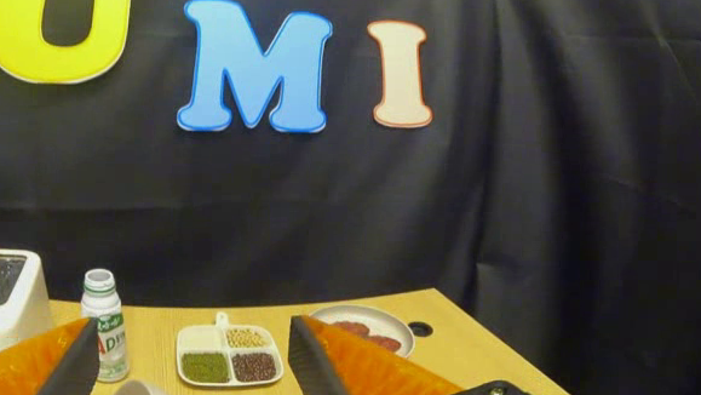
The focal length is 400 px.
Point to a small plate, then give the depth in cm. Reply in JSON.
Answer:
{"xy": [372, 320], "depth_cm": 69.1}

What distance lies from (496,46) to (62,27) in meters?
1.169

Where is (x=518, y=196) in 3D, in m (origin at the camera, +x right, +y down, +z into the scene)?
(0.493, 0.007, 1.069)

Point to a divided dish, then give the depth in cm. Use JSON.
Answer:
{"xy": [228, 356], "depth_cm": 52.5}

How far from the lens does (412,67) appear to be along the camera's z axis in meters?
0.977

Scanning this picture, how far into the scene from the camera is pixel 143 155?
664 mm

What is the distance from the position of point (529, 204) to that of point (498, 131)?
252mm

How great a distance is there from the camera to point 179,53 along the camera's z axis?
26.17 inches

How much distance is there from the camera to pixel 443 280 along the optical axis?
1118mm

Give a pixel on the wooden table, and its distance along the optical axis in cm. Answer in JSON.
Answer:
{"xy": [484, 360], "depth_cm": 63.9}

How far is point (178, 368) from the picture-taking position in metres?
0.470

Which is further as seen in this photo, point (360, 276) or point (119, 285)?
point (360, 276)

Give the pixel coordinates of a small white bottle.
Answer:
[105, 324]

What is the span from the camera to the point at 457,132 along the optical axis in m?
1.060

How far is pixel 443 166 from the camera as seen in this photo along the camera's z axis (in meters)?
1.044

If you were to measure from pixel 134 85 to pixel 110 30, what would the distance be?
13.5 cm

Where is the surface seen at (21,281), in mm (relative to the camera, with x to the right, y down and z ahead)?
(-366, 126, 334)

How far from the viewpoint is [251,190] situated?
0.806 meters

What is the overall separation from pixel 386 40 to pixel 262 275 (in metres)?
0.709

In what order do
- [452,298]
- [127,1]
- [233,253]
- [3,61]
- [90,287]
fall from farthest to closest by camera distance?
[452,298]
[233,253]
[127,1]
[3,61]
[90,287]

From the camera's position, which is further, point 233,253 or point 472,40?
point 472,40
